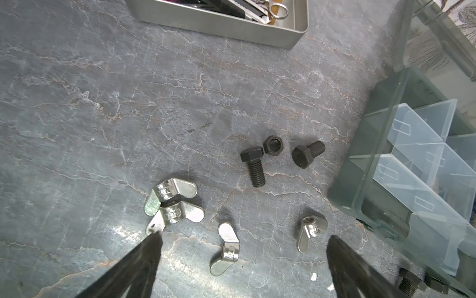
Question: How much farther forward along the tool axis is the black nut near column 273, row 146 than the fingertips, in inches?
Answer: 4.6 inches ahead.

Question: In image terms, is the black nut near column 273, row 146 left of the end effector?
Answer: no

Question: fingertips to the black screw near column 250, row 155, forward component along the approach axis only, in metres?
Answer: Approx. 0.089 metres.

